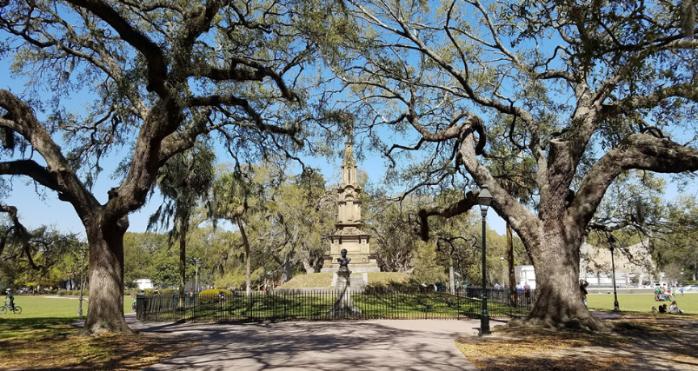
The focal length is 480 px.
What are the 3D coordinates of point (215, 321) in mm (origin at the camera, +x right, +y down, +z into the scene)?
(-5839, 5915, 20781)

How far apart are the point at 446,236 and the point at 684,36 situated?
32.8m

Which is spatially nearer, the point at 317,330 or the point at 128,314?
the point at 317,330

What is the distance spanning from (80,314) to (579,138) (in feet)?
85.1

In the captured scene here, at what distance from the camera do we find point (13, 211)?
1588 cm

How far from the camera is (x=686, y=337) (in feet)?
44.1

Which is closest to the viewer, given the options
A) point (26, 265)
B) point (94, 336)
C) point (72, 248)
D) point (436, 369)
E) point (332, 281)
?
point (436, 369)

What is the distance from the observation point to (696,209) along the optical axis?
25.5m

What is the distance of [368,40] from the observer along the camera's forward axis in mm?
17250

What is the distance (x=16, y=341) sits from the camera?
13.0 m

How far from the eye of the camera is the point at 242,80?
14.7m

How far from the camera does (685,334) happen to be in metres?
14.3

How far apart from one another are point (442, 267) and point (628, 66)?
47.0 metres

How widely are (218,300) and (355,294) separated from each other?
749 centimetres

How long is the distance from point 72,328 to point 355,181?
2581cm

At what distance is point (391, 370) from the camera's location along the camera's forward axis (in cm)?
888

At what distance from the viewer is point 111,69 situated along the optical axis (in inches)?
609

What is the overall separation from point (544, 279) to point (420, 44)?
879 cm

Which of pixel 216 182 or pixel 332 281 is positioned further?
pixel 332 281

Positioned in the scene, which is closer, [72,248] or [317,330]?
[317,330]

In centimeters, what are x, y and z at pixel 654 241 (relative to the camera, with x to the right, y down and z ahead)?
(1564, 285, 2442)

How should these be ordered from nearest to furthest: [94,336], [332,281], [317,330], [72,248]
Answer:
[94,336] < [317,330] < [72,248] < [332,281]

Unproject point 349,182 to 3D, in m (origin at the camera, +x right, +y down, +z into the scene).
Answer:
(0.00, -0.29, 39.53)
